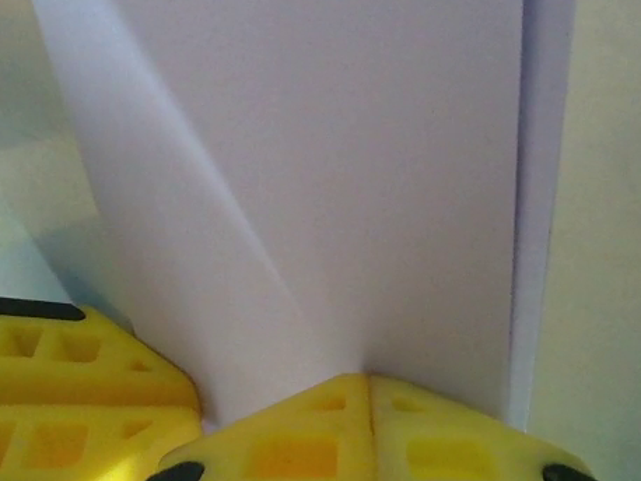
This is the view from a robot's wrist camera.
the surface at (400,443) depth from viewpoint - 0.07 meters
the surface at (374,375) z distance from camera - 0.09 meters
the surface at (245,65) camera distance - 0.08 meters
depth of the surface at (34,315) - 0.14 meters
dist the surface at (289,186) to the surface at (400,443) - 0.04 meters
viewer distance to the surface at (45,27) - 0.11 meters
